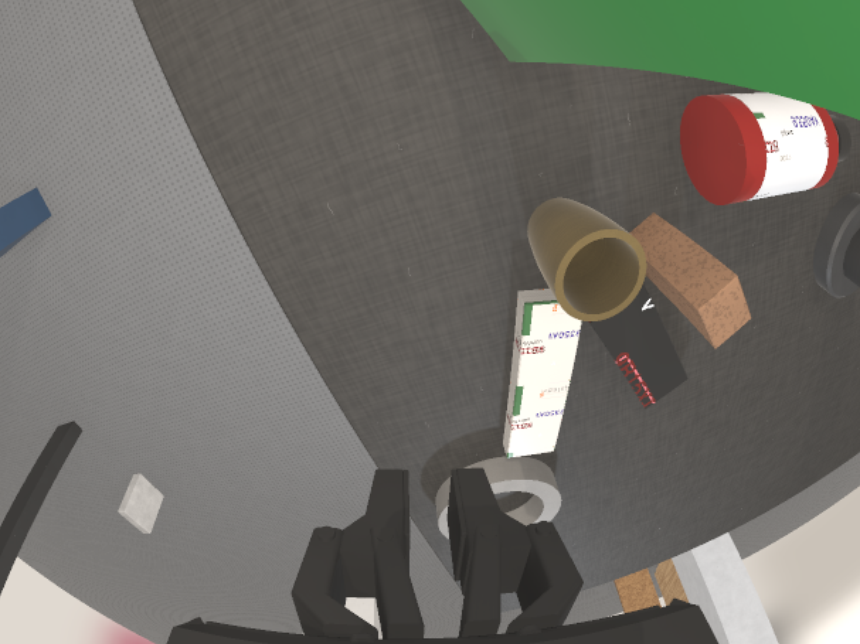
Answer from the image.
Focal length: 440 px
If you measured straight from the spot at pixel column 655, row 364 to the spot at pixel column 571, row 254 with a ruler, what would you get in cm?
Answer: 15.1
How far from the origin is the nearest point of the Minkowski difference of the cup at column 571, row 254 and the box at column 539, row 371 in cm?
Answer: 1.8
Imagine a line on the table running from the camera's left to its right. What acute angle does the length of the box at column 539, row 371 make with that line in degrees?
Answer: 88
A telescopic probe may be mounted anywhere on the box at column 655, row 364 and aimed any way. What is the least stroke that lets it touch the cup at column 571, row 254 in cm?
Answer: 3.6
